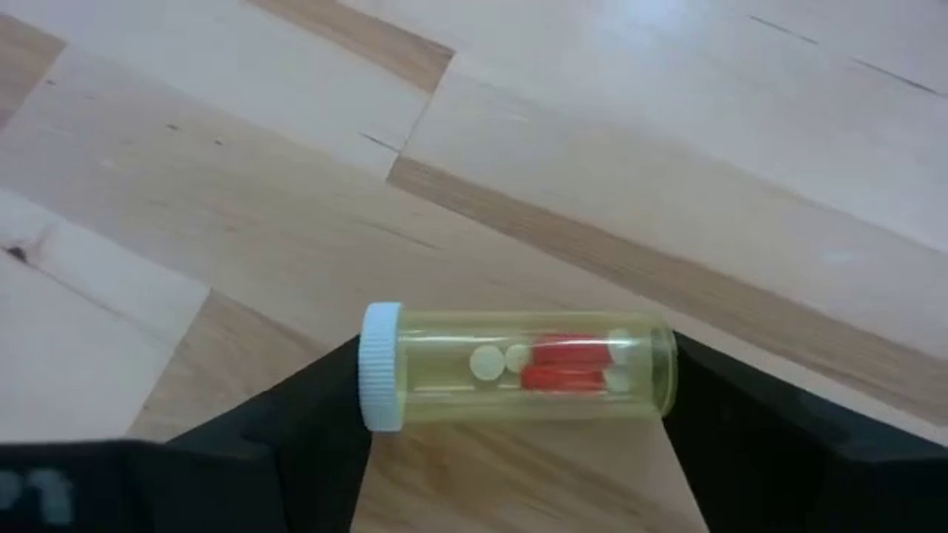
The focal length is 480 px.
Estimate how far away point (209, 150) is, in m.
0.128
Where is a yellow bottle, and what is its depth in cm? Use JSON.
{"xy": [519, 364], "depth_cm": 9.2}
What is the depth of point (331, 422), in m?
0.077
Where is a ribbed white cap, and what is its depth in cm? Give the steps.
Pixel: (382, 364)
Endpoints: (380, 302), (380, 431)
Apparent size = 431 - 302 = 129 px
Physical size: about 2.5 cm
Distance from the camera = focal length * physical size / apparent size = 480 * 2.5 / 129 = 9.3 cm
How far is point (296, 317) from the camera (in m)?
0.118
